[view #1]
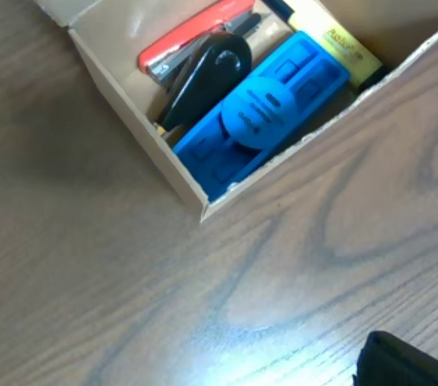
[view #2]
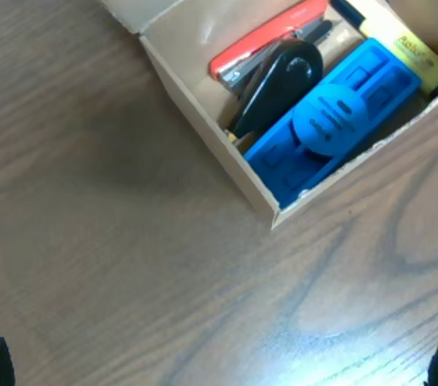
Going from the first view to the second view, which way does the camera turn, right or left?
left

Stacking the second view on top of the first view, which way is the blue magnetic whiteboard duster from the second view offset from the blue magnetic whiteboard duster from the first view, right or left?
right

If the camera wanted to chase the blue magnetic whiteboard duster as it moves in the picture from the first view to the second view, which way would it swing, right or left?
right

